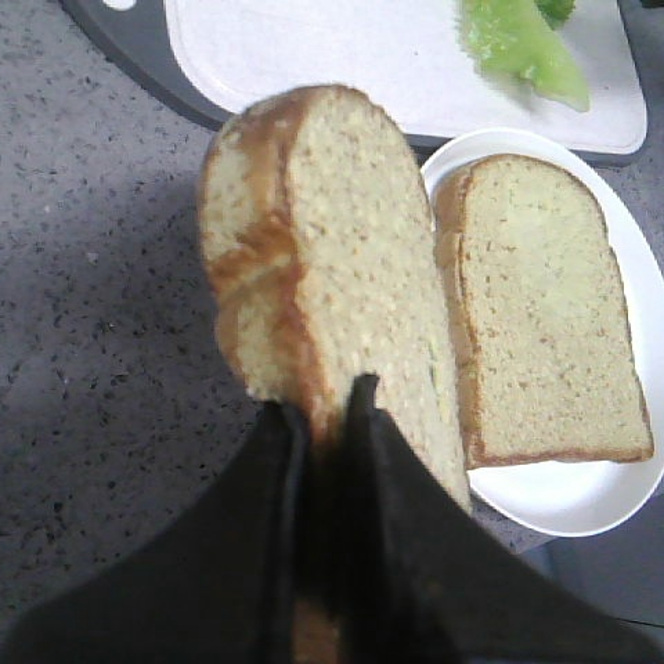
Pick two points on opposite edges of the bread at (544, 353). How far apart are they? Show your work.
True span ≈ 13.9 cm
Edges: (517, 155), (560, 460)
Span in pixels = √((560 - 517)² + (460 - 155)²) = 308 px
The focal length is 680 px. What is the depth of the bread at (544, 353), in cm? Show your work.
Depth = focal length × true span / span in pixels = 680 × 13.9 / 308 = 30.7 cm
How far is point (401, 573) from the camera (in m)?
0.071
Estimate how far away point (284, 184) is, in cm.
11.9
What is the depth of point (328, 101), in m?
0.140
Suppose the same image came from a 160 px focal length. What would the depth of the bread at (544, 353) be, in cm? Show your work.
Depth = focal length × true span / span in pixels = 160 × 13.9 / 308 = 7.2 cm
